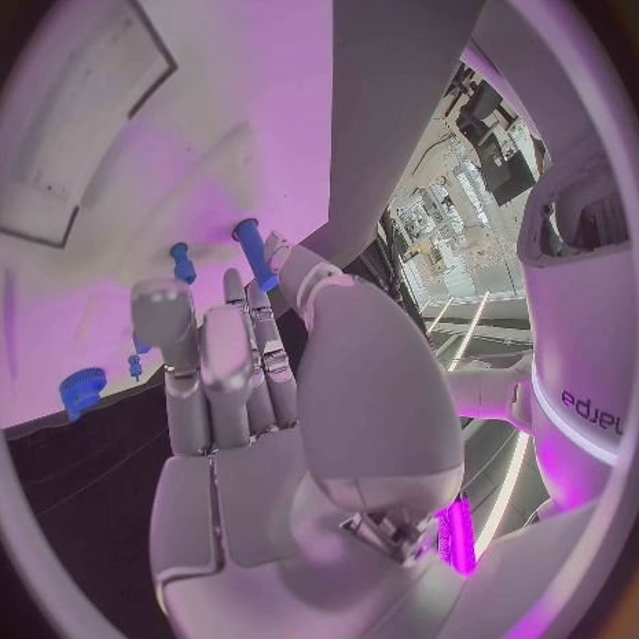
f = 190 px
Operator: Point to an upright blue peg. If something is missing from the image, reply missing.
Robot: (256,252)
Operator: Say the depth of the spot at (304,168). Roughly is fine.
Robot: 12 centimeters
